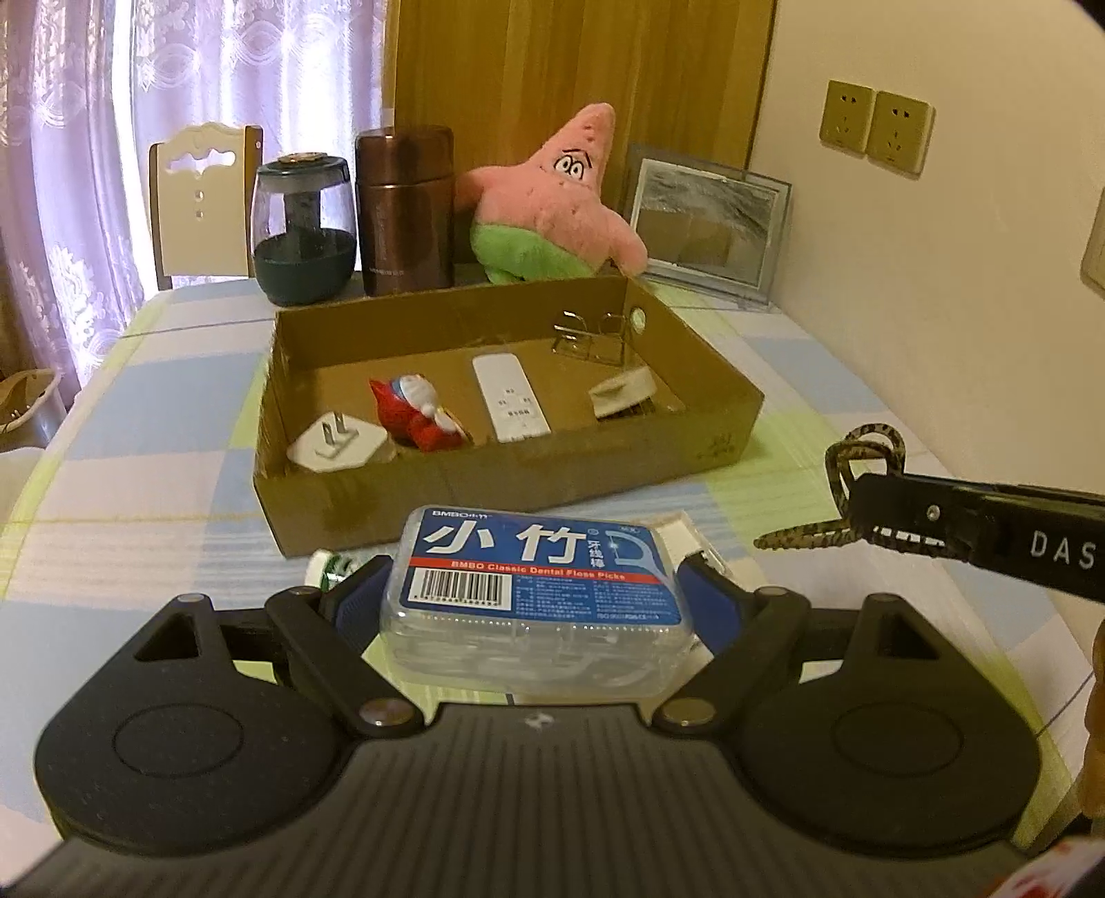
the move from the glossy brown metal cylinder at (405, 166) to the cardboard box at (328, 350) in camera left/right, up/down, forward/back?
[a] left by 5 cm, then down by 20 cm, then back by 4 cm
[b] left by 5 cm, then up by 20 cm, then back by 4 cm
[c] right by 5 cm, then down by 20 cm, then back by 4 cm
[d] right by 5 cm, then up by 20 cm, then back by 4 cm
[a] left by 5 cm, then down by 20 cm, then back by 4 cm
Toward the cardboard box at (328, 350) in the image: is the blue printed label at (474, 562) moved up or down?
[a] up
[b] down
[a] up
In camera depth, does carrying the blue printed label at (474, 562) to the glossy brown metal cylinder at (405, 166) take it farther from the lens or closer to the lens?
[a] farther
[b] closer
[a] farther
